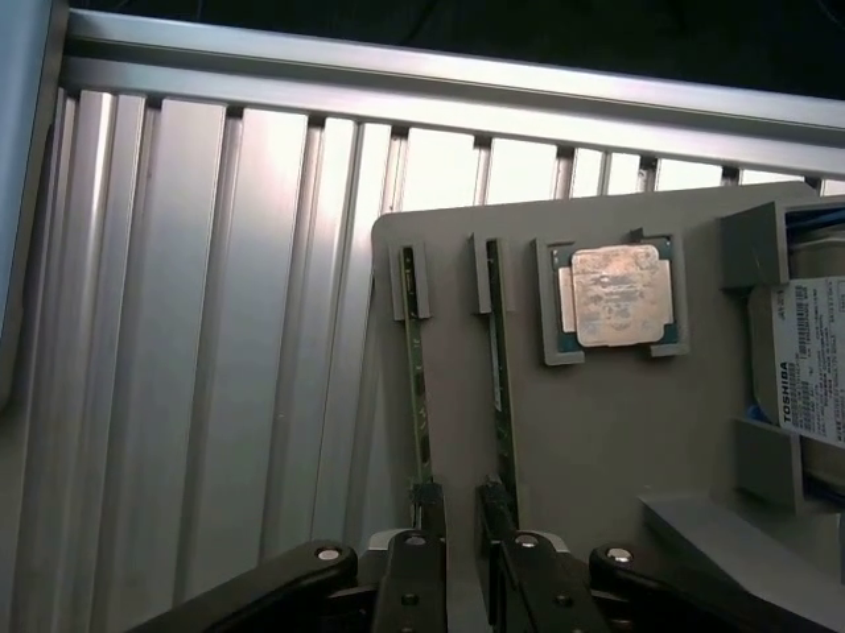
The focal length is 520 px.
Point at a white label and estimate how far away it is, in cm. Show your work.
Pixel: (807, 354)
Edges: (808, 280), (808, 437)
Size in pixels = 437 - 280 = 157 px
Actual size ≈ 6.1 cm
Depth = focal length · actual size / size in pixels = 520 · 6.1 / 157 = 20.2 cm
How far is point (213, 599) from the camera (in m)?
0.082
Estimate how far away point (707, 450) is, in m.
0.241
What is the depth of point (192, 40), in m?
0.245
